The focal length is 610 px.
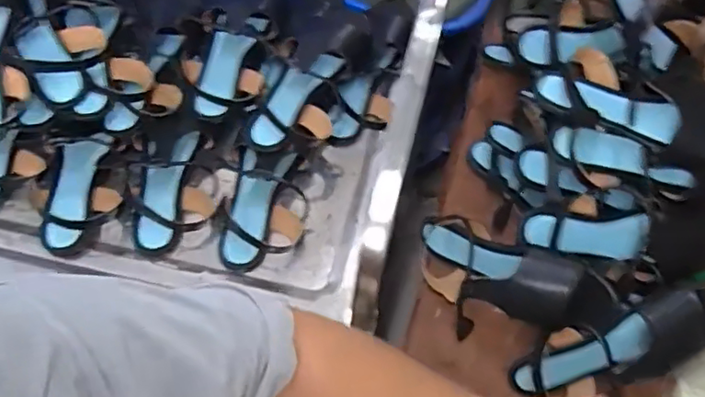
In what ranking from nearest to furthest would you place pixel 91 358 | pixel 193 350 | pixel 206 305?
pixel 91 358, pixel 193 350, pixel 206 305

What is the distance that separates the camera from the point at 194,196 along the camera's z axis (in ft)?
2.40

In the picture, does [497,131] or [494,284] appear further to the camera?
[497,131]

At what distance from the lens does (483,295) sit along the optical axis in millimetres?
637

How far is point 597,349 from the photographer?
633 millimetres

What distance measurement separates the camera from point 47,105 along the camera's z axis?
0.70 metres

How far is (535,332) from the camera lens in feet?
2.22

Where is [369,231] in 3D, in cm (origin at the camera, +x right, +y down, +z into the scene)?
(1.7, 3.3, 61.0)

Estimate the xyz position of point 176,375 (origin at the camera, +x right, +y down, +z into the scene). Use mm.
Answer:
(-92, 93, 326)

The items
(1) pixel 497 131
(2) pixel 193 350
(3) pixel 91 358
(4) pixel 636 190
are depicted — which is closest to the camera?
(3) pixel 91 358

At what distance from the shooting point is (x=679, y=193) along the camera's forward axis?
64.2 cm

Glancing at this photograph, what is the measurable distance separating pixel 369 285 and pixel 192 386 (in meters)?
0.29

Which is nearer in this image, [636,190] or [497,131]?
[636,190]

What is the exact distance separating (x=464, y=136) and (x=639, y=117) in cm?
25.8

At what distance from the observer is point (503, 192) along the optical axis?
752 millimetres

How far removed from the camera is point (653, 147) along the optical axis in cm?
61.6

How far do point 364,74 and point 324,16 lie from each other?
0.298ft

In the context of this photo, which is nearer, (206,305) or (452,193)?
(206,305)

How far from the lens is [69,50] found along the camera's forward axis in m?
0.71

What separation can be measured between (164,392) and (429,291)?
1.435 ft

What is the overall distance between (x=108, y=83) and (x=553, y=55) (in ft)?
1.73

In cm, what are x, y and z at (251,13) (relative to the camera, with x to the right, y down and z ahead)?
(-12.7, -23.4, 76.6)

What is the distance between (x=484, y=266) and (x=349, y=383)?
0.26 meters
